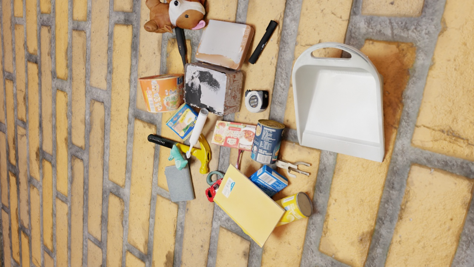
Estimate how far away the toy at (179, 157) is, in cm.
116.7
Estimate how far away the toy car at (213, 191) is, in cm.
107.6
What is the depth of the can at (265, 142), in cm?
94.2
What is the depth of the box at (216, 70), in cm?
101.7
